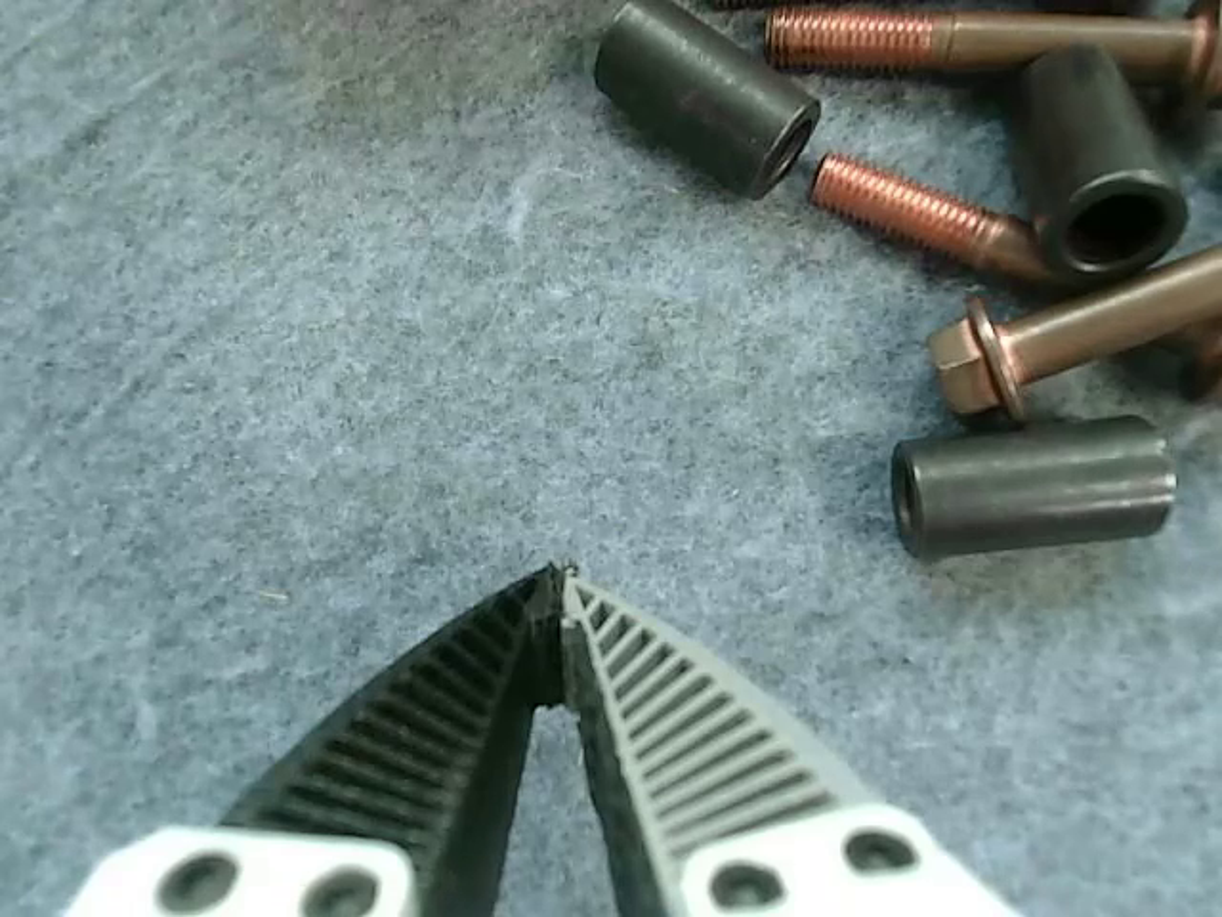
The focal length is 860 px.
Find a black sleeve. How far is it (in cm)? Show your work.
Location: (1032, 488)
Edges: (1027, 426), (1039, 544)
Size in the image = sqrt((1039 - 1027)^2 + (544 - 426)^2) = 119 px
Real size ≈ 1.7 cm
Depth = focal length * real size / size in the image = 860 * 1.7 / 119 = 12.3 cm
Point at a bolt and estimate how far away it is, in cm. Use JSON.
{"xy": [1070, 335], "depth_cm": 12.2}
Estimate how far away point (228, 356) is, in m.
0.153
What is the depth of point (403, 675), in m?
0.104
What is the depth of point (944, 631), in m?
0.131
